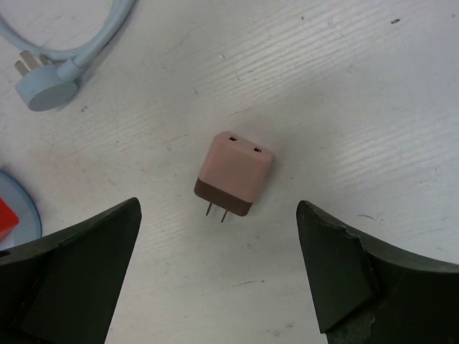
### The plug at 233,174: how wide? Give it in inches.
1.7 in.

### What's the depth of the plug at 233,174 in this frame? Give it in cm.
18.3 cm.

